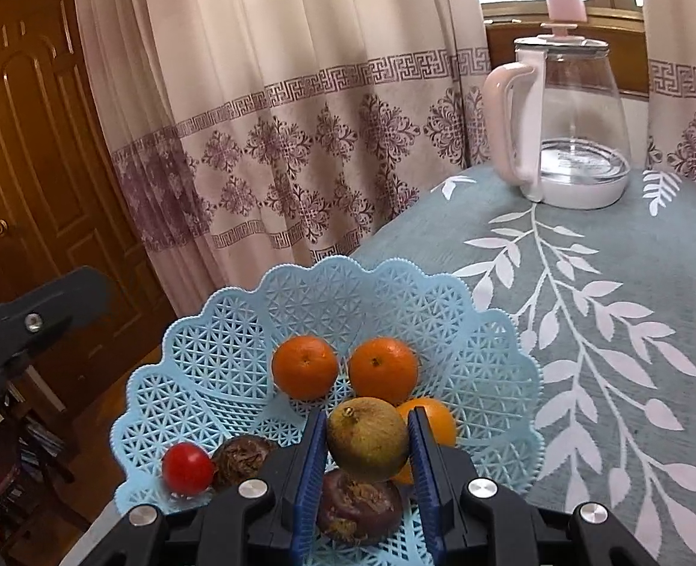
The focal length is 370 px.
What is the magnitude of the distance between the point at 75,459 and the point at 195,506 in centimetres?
163.2

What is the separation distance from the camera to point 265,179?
0.973 m

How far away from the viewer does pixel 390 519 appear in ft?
0.442

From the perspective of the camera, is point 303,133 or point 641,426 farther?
point 303,133

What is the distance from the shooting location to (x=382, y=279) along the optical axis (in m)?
0.244

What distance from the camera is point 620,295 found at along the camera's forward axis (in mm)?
227

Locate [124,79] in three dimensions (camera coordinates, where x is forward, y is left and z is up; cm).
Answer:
(102.0, 81.2, 76.4)

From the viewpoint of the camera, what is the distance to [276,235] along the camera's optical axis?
3.470 feet

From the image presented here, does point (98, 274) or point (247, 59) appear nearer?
point (98, 274)

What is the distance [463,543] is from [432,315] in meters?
0.174

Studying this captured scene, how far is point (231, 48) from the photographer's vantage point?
78.3cm

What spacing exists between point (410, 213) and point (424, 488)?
1.115ft

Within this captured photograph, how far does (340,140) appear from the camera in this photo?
0.694 meters

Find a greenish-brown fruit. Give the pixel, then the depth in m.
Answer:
(367, 439), 0.100 m

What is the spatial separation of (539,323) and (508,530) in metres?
0.206

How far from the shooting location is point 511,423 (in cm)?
14.9

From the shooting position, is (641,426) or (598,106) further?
(598,106)

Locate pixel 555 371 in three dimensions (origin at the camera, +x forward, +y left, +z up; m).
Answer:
(0.198, -0.128, -0.052)
